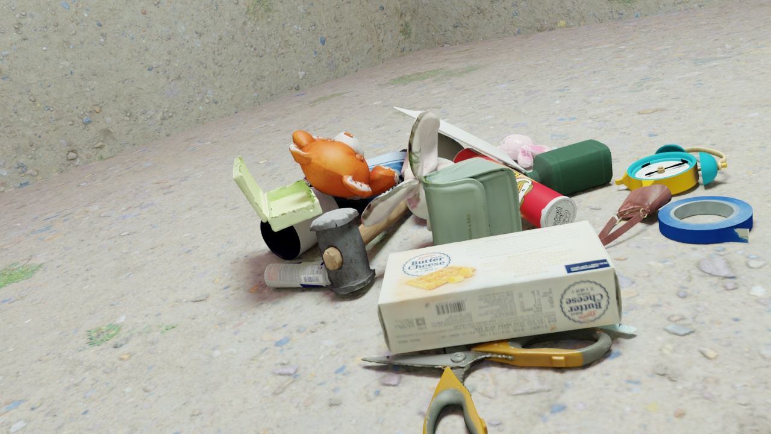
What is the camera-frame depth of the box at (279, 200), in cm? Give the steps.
Edge pixels: (239, 155), (287, 227)
True size across the view: about 11.6 cm
Apparent size = sqrt((287 - 239)^2 + (227 - 155)^2) = 87 px
Focal length: about 550 px
Distance from the camera = focal length * true size / apparent size = 550 * 11.6 / 87 = 73.3 cm
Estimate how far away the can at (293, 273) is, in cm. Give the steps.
Edge pixels: (264, 276), (327, 274)
True size across the view: about 8.3 cm
Apparent size = sqrt((327 - 264)^2 + (276 - 274)^2) = 63 px
Distance from the camera = focal length * true size / apparent size = 550 * 8.3 / 63 = 72.5 cm
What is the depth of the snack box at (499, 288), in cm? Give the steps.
Edge pixels: (377, 303), (615, 271)
True size across the view: about 22.9 cm
Apparent size = sqrt((615 - 377)^2 + (303 - 271)^2) = 240 px
Distance from the camera = focal length * true size / apparent size = 550 * 22.9 / 240 = 52.5 cm
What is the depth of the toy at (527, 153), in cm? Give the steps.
Edge pixels: (502, 139), (533, 165)
True size across the view: about 7.0 cm
Apparent size = sqrt((533 - 502)^2 + (165 - 139)^2) = 40 px
Distance from the camera = focal length * true size / apparent size = 550 * 7.0 / 40 = 96.2 cm
